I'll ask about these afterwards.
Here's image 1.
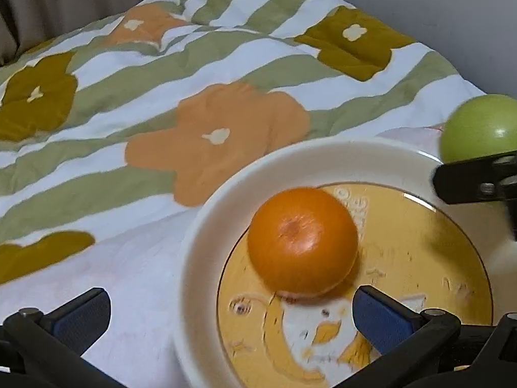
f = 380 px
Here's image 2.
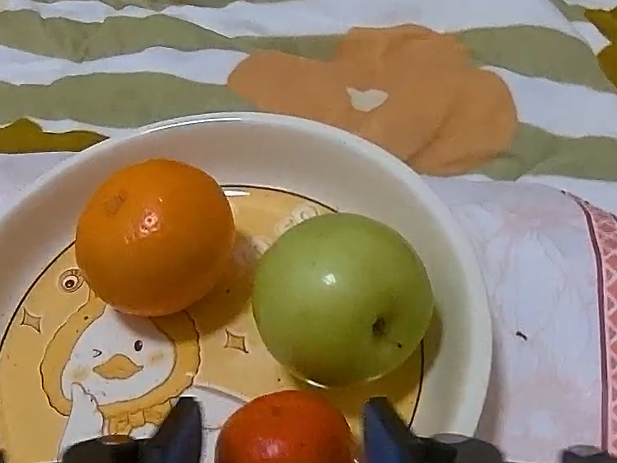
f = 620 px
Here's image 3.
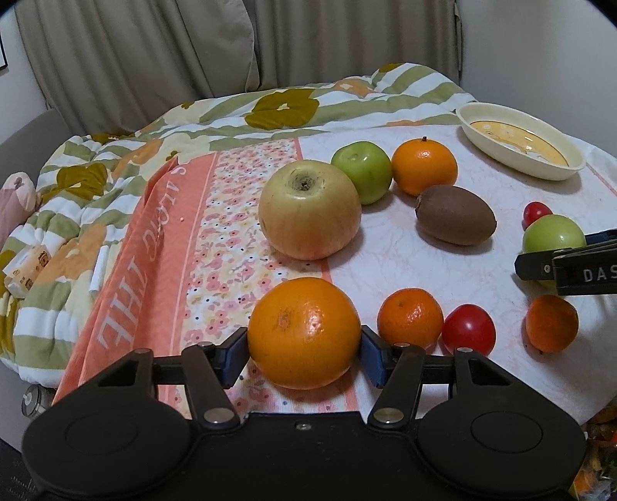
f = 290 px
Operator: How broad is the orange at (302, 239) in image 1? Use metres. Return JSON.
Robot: {"answer_m": 0.058}
